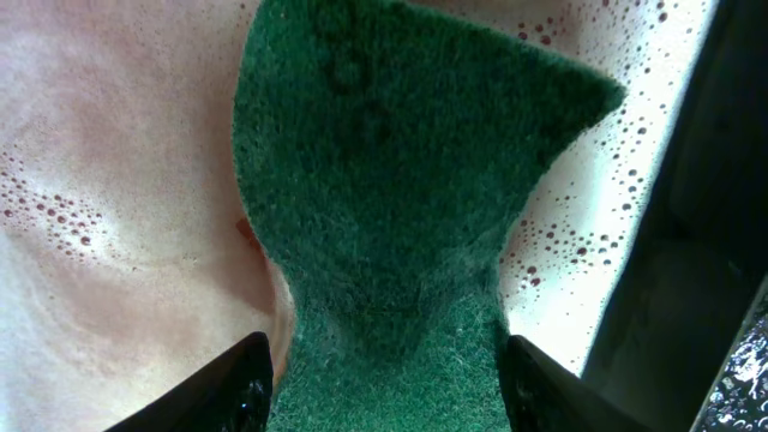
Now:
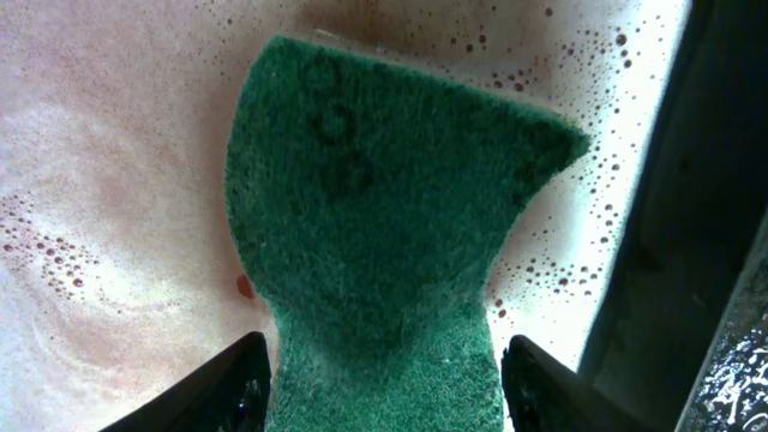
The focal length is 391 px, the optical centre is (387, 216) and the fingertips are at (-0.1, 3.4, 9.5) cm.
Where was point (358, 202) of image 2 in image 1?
[374, 157]
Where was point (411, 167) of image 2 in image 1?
[431, 118]
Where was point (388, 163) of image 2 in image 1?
[406, 114]
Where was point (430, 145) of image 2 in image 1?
[452, 94]
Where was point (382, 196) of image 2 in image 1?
[399, 150]
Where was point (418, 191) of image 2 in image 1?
[438, 145]
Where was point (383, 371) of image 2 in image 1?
[400, 341]
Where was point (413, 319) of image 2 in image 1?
[430, 286]
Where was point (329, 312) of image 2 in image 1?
[342, 278]
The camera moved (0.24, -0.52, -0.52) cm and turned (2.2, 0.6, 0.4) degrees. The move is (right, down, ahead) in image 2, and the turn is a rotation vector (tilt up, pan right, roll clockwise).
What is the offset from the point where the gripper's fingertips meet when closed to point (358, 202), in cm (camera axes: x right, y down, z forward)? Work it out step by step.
Match in image 1: (374, 157)
Lens distortion: small
Without the rotation = (374, 157) rotated by (-2.2, -0.6, -0.4) degrees = (370, 172)
Parallax in y = 172 − 202 = -30 px
Pixels from centre = 172 − 216 = -44 px
Depth = (focal length × move down − pixels from centre × move ahead) ÷ parallax = (391 × (-0.52) − (-44) × (-0.52)) ÷ (-30) = (-203.32 − 22.88) ÷ (-30) = -226.2 ÷ (-30) = 7.5 cm
Right of the camera = (x − centre x) × depth ÷ focal length = (358 − 387) × 7.5 ÷ 391 = -0.6 cm
Down from the camera = (y − centre y) × depth ÷ focal length = (202 − 216) × 7.5 ÷ 391 = -0.3 cm
From the fingertips = (right, down, depth) − fingertips = (-0.6, -0.3, 7.5) − (-0.1, 3.4, 9.5) = (-0.5, -3.7, -2.0) cm
Between the fingers? no
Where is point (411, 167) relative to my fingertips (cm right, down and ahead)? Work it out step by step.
Match in image 1: (431, 118)
Lens distortion: small
Without the rotation = (431, 118) rotated by (-2.2, -0.6, -0.4) degrees = (426, 134)
Parallax in y = 134 − 167 = -33 px
Pixels from centre = 134 − 216 = -82 px
Depth = (focal length × move down − pixels from centre × move ahead) ÷ parallax = (391 × (-0.52) − (-82) × (-0.52)) ÷ (-33) = (-203.32 − 42.64) ÷ (-33) = -245.96 ÷ (-33) = 7.5 cm
Right of the camera = (x − centre x) × depth ÷ focal length = (411 − 387) × 7.5 ÷ 391 = 0.5 cm
Down from the camera = (y − centre y) × depth ÷ focal length = (167 − 216) × 7.5 ÷ 391 = -0.9 cm
From the fingertips = (right, down, depth) − fingertips = (0.5, -0.9, 7.5) − (-0.1, 3.4, 9.5) = (0.6, -4.3, -2.0) cm
Between the fingers? no
